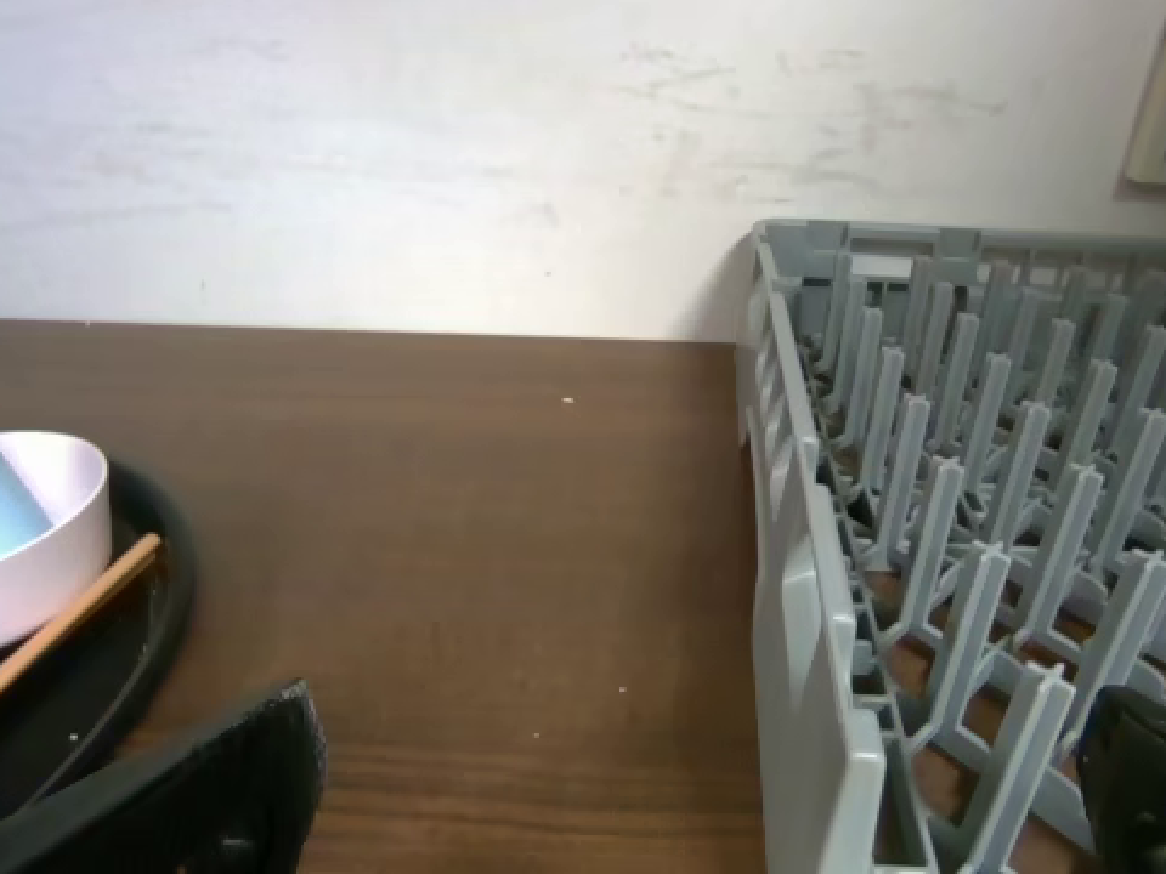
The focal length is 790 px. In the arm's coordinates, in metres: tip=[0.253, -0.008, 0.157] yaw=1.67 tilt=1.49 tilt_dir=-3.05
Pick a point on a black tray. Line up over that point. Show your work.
Black tray: at (52, 729)
Going straight down, the gripper lands: below the picture
Error right in the picture ≈ -0.226 m
Error up in the picture ≈ 0.129 m
Picture right, in the arm's axes = (cos(yaw), sin(yaw)) = (cos(1.67), sin(1.67)) = (-0.099, 0.995)
Picture up, in the arm's axes = (-sin(yaw), cos(yaw)) = (-0.995, -0.099)
Move = error right · picture right + error up · picture up = -0.226 · (-0.099, 0.995) + 0.129 · (-0.995, -0.099) = (-0.106, -0.238) m
Goal = tip + move = (0.253, -0.008) + (-0.106, -0.238) = (0.147, -0.246) m
Distance to move = √((-0.106)² + (-0.238)²) = 0.261 m
Already lined up (within 0.02 m)? 0.261 ≥ 0.02, so no
